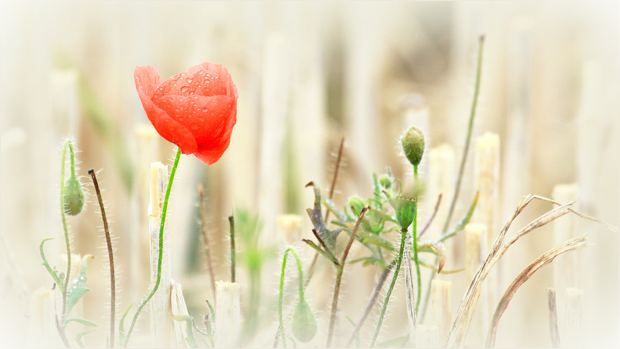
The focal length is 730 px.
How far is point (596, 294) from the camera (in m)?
0.495
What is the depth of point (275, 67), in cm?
53.3
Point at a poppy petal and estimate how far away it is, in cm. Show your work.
Position in the image: (161, 115)
Edge pixels: (134, 72), (189, 153)
Apparent size = √((189 - 134)² + (153 - 72)²) = 98 px
Real size ≈ 4.1 cm
Depth = focal length · real size / apparent size = 730 · 4.1 / 98 = 30.5 cm
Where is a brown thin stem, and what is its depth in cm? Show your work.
Position in the image: (327, 214)
Edge pixels: (307, 284), (343, 135)
Apparent size = √((343 - 307)² + (284 - 135)²) = 153 px
Real size ≈ 8.0 cm
Depth = focal length · real size / apparent size = 730 · 8.0 / 153 = 38.2 cm
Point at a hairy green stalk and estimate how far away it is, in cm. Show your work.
Position in the image: (463, 159)
Edge pixels: (423, 318), (483, 35)
Apparent size = √((483 - 423)² + (318 - 35)²) = 289 px
Real size ≈ 15.7 cm
Depth = focal length · real size / apparent size = 730 · 15.7 / 289 = 39.7 cm
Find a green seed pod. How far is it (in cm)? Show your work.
Position in the image: (304, 322)
Edge pixels: (302, 299), (305, 342)
Apparent size = √((305 - 302)² + (342 - 299)²) = 43 px
Real size ≈ 2.0 cm
Depth = focal length · real size / apparent size = 730 · 2.0 / 43 = 34.0 cm
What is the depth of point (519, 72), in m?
0.541
